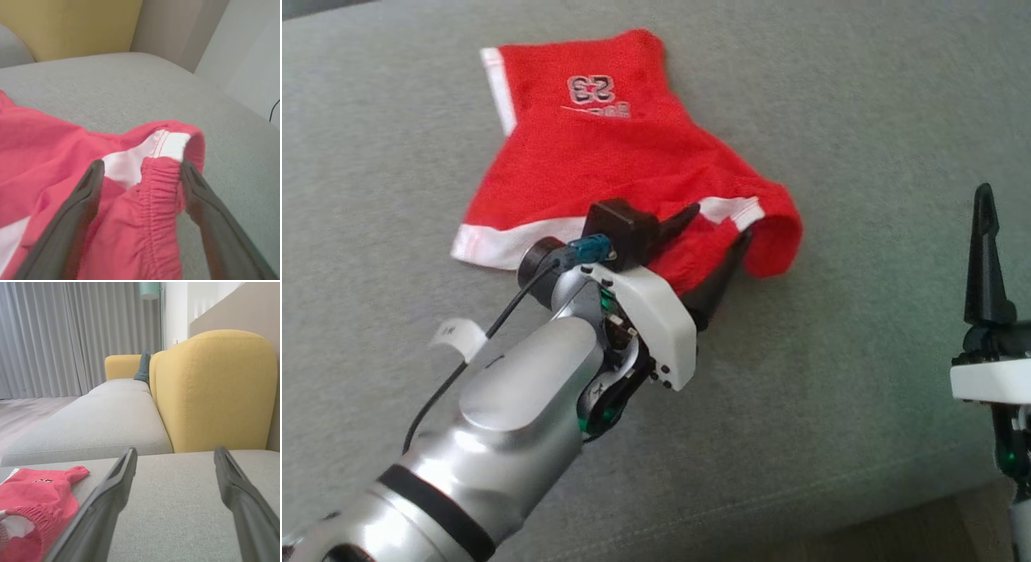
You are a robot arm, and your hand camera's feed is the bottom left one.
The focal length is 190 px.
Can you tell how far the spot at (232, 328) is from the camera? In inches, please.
34.4 in
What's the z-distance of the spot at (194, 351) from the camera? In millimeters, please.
537 mm
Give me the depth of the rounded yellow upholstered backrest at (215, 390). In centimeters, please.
52.8 cm
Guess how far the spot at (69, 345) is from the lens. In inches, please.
144.2 in
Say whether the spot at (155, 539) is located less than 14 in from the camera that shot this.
Yes
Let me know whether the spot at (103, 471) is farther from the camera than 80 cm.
No
